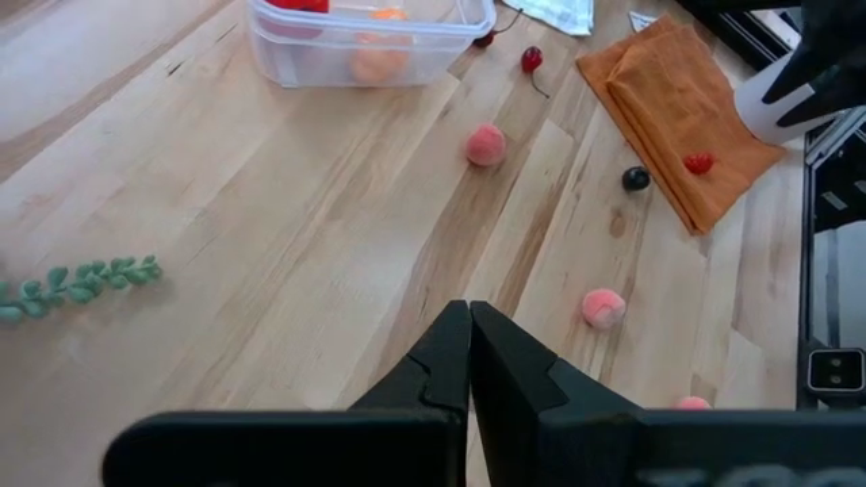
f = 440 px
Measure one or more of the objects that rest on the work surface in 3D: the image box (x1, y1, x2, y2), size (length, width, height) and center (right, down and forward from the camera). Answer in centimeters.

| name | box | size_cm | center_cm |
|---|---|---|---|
| pink fuzzy ball | [580, 289, 626, 330] | [3.0, 2.4, 3.0] | [13.4, 5.4, 35.4] |
| pink fuzzy ball | [465, 123, 506, 166] | [3.0, 2.7, 2.7] | [4.2, -7.8, 36.4] |

